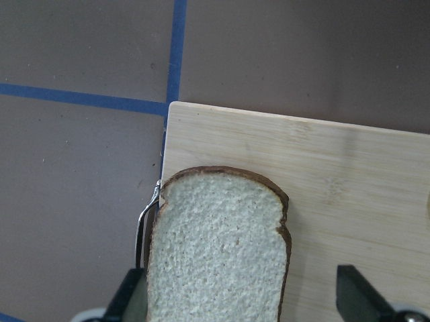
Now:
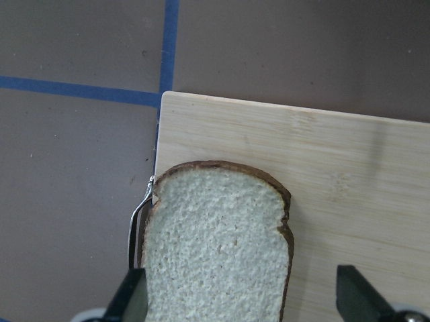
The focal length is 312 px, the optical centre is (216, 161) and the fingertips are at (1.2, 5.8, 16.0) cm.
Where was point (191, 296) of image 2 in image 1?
[195, 293]
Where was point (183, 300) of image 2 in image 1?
[187, 296]
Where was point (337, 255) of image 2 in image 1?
[331, 254]
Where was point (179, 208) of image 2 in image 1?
[184, 210]
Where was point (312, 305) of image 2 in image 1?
[307, 301]
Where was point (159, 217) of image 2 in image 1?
[166, 219]
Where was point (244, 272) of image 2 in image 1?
[245, 270]
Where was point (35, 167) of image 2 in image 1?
[47, 171]
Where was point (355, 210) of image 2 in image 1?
[348, 212]
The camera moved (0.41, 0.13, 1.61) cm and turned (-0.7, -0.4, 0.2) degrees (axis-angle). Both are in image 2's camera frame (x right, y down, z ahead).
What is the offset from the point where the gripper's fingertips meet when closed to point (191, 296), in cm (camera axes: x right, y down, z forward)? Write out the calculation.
Match in image 1: (195, 293)
Lens distortion: small
With the camera's turn undone = (195, 293) rotated by (0.7, 0.4, -0.2) degrees = (198, 289)
Parallax in x = 198 - 191 = 7 px, too small to triangulate
Estimated depth ≈ 21.9 cm
Right of the camera = (x - centre x) × depth / focal length = (191 - 216) × 21.9 / 312 = -1.8 cm
Down from the camera = (y - centre y) × depth / focal length = (296 - 161) × 21.9 / 312 = 9.5 cm
Offset = (right, down, depth) - fingertips = (-1.8, 9.5, 21.9) - (1.2, 5.8, 16.0) = (-3.0, 3.7, 5.9) cm
Between the fingers? no
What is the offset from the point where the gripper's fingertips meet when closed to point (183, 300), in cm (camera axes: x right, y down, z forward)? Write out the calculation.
Match in image 1: (187, 296)
Lens distortion: small
With the camera's turn undone = (187, 296) rotated by (0.7, 0.4, -0.2) degrees = (190, 292)
Parallax in y = 292 - 300 = -8 px, too small to triangulate
Estimated depth ≈ 22.1 cm
Right of the camera = (x - centre x) × depth / focal length = (183 - 216) × 22.1 / 312 = -2.3 cm
Down from the camera = (y - centre y) × depth / focal length = (300 - 161) × 22.1 / 312 = 9.8 cm
Offset = (right, down, depth) - fingertips = (-2.3, 9.8, 22.1) - (1.2, 5.8, 16.0) = (-3.5, 4.0, 6.1) cm
Between the fingers? no
